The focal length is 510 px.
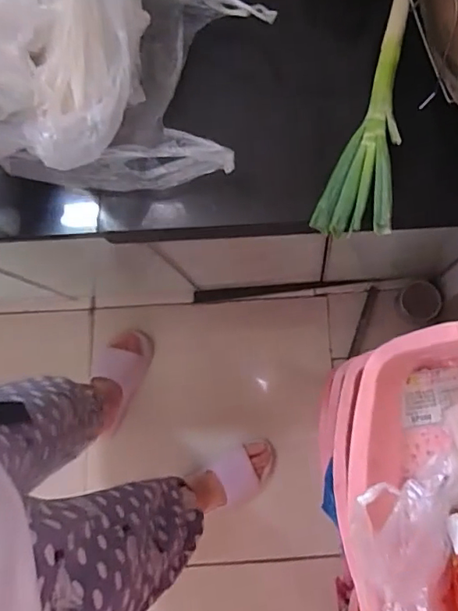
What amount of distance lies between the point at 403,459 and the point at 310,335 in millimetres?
1467

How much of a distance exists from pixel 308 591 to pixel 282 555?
0.295ft

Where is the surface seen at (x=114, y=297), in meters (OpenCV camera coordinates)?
(-0.260, -0.035, 1.322)

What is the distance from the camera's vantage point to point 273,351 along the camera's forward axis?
208.9 centimetres

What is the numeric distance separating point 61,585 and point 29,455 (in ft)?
0.58

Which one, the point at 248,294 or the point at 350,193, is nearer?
the point at 350,193

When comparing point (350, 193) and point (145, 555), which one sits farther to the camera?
point (145, 555)

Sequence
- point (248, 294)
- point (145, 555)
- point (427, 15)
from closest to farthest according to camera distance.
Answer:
1. point (427, 15)
2. point (145, 555)
3. point (248, 294)

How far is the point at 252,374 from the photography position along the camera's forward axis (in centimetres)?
212.2

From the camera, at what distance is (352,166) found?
578 millimetres

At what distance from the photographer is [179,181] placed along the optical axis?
60.5cm

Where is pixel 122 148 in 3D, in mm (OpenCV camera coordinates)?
(-114, -186, 598)

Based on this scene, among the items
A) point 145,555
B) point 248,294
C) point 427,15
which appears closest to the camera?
point 427,15

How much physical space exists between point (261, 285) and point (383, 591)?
85.7 centimetres

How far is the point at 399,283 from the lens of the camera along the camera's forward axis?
1228 millimetres

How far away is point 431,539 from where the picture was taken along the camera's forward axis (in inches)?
19.93

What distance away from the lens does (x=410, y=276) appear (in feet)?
3.96

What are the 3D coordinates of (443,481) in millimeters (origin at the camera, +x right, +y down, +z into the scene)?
(236, 184, 539)

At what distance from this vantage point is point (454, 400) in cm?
57.1

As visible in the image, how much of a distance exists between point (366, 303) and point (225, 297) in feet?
1.20

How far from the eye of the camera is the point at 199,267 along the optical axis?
1.04 m

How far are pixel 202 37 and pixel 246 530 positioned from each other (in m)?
1.03
